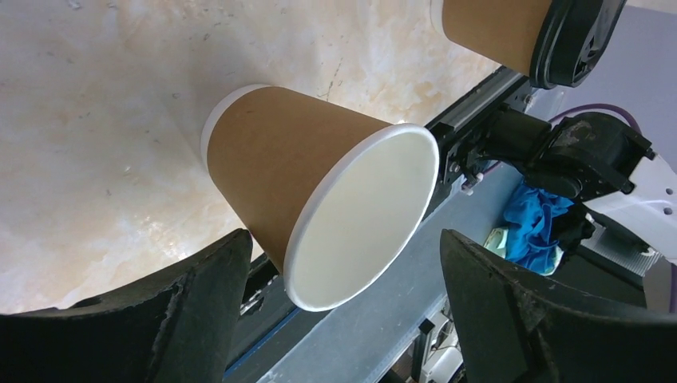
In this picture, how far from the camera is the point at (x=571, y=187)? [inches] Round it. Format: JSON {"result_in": 14}
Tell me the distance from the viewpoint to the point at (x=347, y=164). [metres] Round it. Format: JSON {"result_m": 0.11}
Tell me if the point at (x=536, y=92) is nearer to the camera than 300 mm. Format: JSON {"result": false}
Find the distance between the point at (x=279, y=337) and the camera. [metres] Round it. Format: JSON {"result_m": 0.32}
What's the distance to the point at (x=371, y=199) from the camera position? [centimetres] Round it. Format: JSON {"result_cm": 14}
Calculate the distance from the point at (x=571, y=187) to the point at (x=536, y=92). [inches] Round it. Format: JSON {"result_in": 9}
